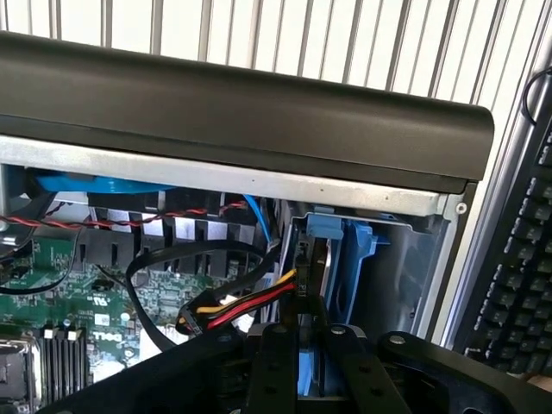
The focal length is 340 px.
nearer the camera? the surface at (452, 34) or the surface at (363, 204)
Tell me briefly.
Pretty sure it's the surface at (363, 204).

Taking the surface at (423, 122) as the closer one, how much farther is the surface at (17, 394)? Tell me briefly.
19.7 cm, approximately.

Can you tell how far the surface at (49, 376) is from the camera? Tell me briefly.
It's roughly 33.1 cm from the lens.

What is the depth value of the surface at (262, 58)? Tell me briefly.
Close to 29.0 cm.

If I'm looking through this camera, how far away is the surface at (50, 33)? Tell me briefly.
Roughly 27.6 cm.

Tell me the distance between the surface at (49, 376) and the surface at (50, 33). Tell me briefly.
Somewhere around 31.7 cm.

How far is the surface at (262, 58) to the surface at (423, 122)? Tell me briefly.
Around 19.3 cm.

